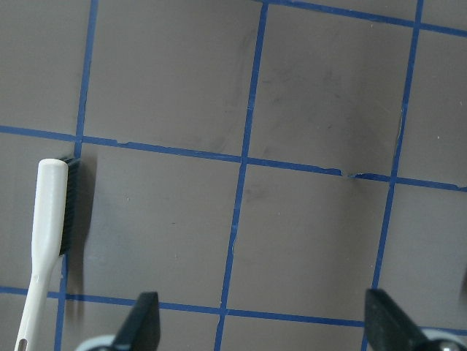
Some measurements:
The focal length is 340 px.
Please estimate how far the brush handle near (52, 171) lies ahead of the gripper tips along its pointing axis.
28.5 cm
How much lateral travel brings the tool tip in line with the brush handle near (52, 171)?
25.1 cm to the left
Tell me the up/down offset of the brush handle near (52, 171) relative to the end effector's line of sight in the wrist image.
3.7 cm up
